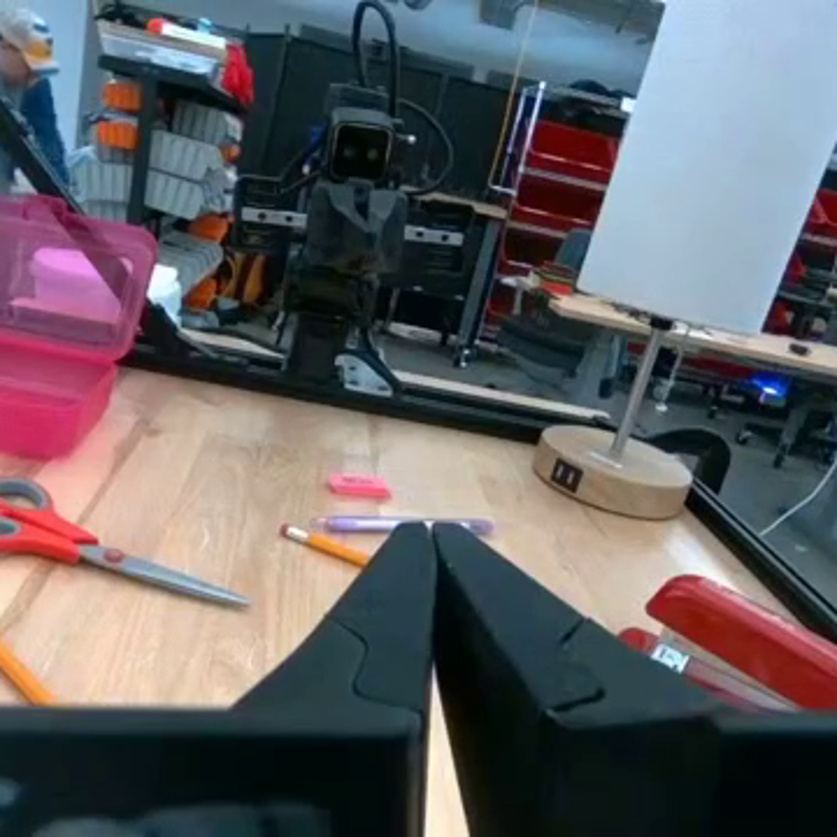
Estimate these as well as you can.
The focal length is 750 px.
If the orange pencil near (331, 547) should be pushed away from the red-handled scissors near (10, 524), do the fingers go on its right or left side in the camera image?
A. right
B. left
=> B. left
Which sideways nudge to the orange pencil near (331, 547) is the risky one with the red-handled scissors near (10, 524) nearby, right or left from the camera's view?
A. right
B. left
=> B. left
